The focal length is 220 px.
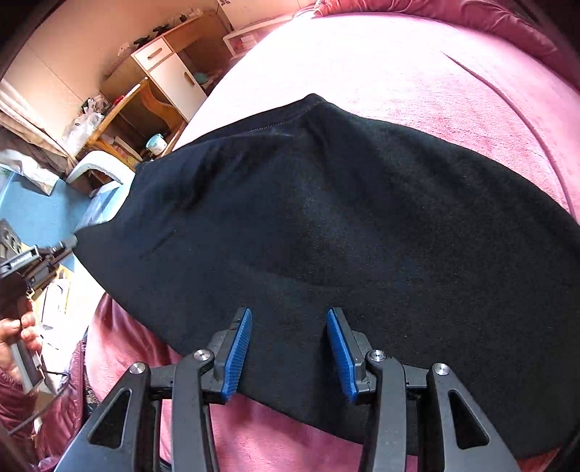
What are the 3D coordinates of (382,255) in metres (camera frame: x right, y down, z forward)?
(0.059, 0.002, 0.131)

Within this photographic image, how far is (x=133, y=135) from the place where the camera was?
1083 millimetres

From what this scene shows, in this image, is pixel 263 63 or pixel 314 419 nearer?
pixel 314 419

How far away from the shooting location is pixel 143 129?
42.27 inches

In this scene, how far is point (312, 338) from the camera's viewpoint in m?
0.125

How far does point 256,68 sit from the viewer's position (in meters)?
0.353

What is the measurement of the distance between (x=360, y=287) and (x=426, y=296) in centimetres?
4.2

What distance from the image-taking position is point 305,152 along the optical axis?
178mm

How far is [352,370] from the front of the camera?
69 millimetres

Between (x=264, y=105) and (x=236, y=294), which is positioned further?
(x=264, y=105)

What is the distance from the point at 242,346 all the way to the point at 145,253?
0.170m

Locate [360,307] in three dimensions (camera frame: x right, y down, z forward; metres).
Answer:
(0.043, 0.032, 0.124)

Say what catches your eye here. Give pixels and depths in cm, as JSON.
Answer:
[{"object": "black pants", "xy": [327, 235], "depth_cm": 14.5}]

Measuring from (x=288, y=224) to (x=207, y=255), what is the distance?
7.4 cm

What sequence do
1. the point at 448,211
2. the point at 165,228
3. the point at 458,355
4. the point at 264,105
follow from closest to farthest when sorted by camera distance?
the point at 458,355, the point at 448,211, the point at 165,228, the point at 264,105

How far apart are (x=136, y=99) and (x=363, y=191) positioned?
134.3 cm

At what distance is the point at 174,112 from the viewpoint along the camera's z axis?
3.317 ft

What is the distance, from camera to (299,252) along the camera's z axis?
5.90 inches
